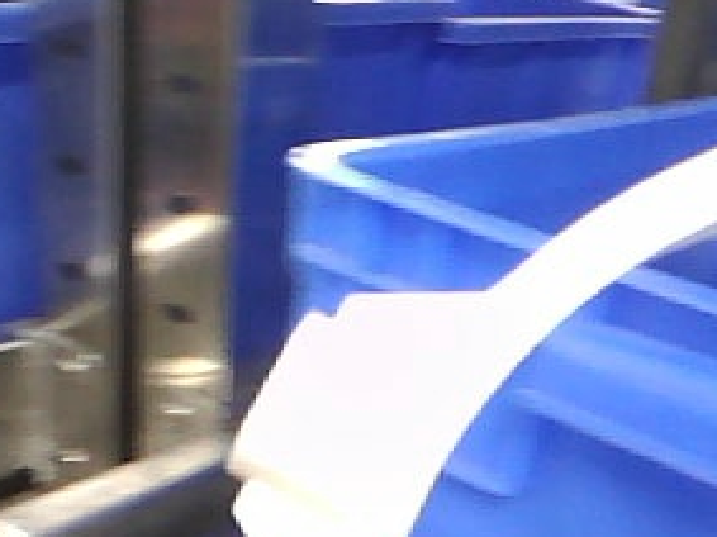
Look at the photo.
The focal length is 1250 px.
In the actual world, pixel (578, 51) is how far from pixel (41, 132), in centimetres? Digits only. 51.1
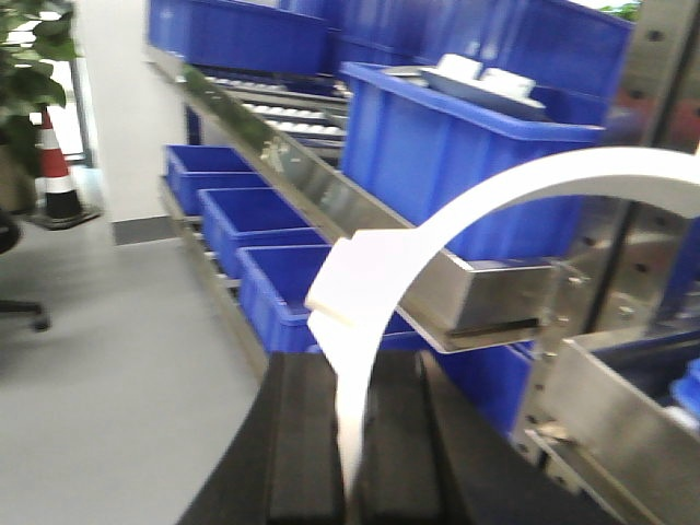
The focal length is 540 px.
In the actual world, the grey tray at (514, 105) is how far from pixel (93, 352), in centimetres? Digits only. 170.8
